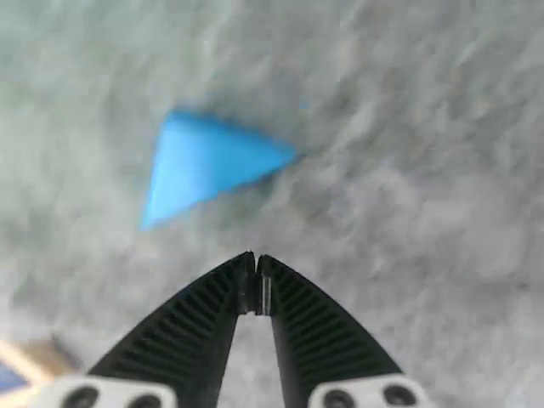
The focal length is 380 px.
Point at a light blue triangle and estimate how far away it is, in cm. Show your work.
Position in the image: (206, 164)
Edges: (184, 111), (219, 191)
Size in pixels = √((219 - 184)² + (191 - 111)²) = 87 px
Actual size ≈ 2.5 cm
Depth = focal length · actual size / size in pixels = 380 · 2.5 / 87 = 10.9 cm
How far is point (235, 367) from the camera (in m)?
0.156
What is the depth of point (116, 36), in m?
0.096
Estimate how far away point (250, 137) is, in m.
0.107
